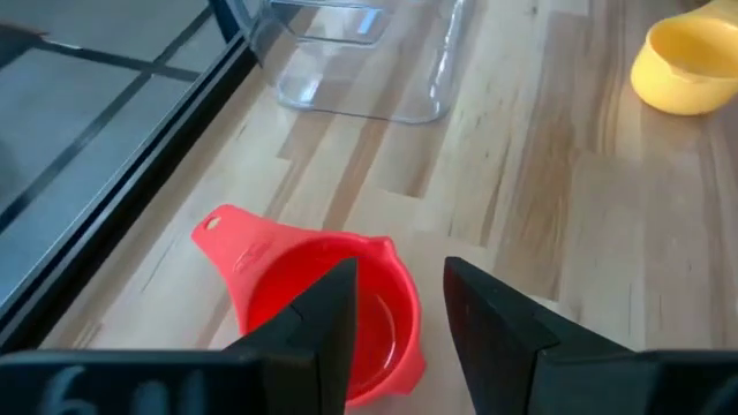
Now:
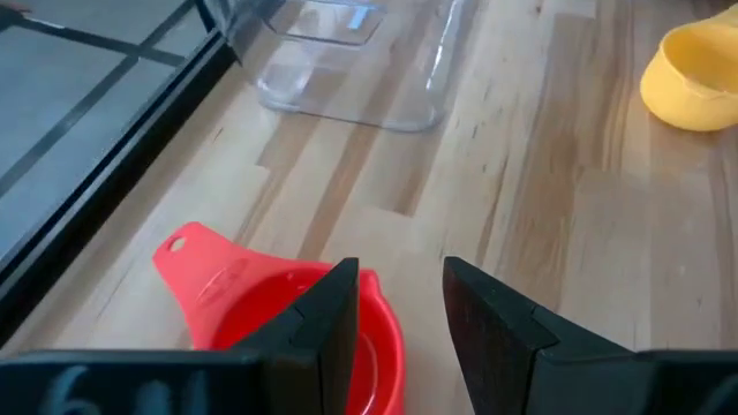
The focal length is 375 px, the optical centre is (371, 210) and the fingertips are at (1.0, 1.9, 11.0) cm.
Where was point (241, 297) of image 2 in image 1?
[273, 264]
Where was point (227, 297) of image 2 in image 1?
[261, 264]
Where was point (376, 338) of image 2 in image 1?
[391, 301]
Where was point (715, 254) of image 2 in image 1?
[704, 225]
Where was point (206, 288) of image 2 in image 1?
[241, 258]
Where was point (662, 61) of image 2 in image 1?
[649, 52]
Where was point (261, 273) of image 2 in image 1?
[289, 243]
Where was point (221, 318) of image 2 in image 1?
[257, 282]
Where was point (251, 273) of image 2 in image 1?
[281, 244]
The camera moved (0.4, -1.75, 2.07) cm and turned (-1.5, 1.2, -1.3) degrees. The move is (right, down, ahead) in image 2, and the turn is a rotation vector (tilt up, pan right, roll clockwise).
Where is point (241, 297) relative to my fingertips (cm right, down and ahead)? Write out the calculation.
In image 1: (273, 264)
Lens distortion: small
Corrected for the turn = (273, 264) rotated by (1.5, -1.2, 1.3) degrees = (264, 252)
Disparity in y = 252 - 297 = -45 px
Pixels from centre = 252 - 210 = 42 px
Depth = (focal length * move down - pixels from centre * move ahead) / disparity = (375 * (-1.75) - 42 * 2.07) / (-45) = (-656.25 - 86.94) / (-45) = -743.19 / (-45) = 16.5 cm
Right of the camera = (x - centre x) * depth / focal length = (241 - 371) * 16.5 / 375 = -5.7 cm
Down from the camera = (y - centre y) * depth / focal length = (297 - 210) * 16.5 / 375 = 3.8 cm
From the fingertips = (right, down, depth) - fingertips = (-5.7, 3.8, 16.5) - (1.0, 1.9, 11.0) = (-6.7, 1.9, 5.5) cm
Between the fingers? no
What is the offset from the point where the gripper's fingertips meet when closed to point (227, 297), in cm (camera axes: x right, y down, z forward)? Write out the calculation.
In image 1: (261, 264)
Lens distortion: small
Corrected for the turn = (261, 264) rotated by (1.5, -1.2, 1.3) degrees = (252, 252)
Disparity in y = 252 - 297 = -45 px
Pixels from centre = 252 - 210 = 42 px
Depth = (focal length * move down - pixels from centre * move ahead) / disparity = (375 * (-1.75) - 42 * 2.07) / (-45) = (-656.25 - 86.94) / (-45) = -743.19 / (-45) = 16.5 cm
Right of the camera = (x - centre x) * depth / focal length = (227 - 371) * 16.5 / 375 = -6.3 cm
Down from the camera = (y - centre y) * depth / focal length = (297 - 210) * 16.5 / 375 = 3.8 cm
From the fingertips = (right, down, depth) - fingertips = (-6.3, 3.8, 16.5) - (1.0, 1.9, 11.0) = (-7.3, 1.9, 5.5) cm
Between the fingers? no
